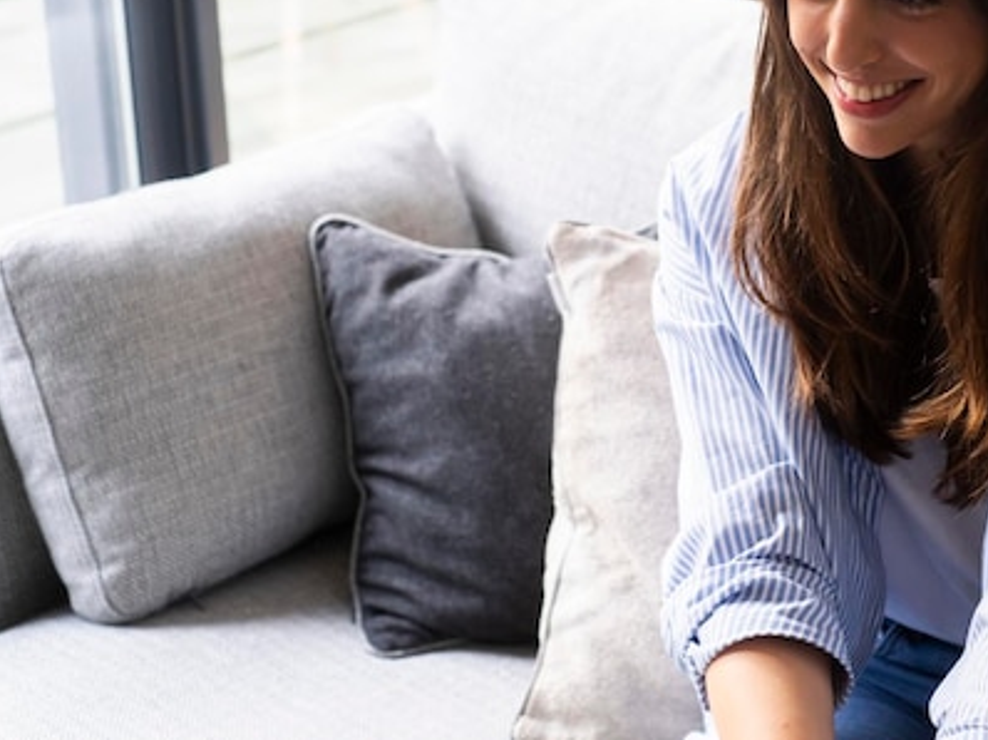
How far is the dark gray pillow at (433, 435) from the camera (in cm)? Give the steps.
Endpoints: (354, 218), (409, 655)
Physical size ~ 38.1 cm
Size in pixels = sqrt((409 - 354)**2 + (655 - 218)**2) = 440 px
Focal length ~ 2160 px
Distance = focal length * physical size / size in pixels = 2160 * 38.1 / 440 = 187.0 cm
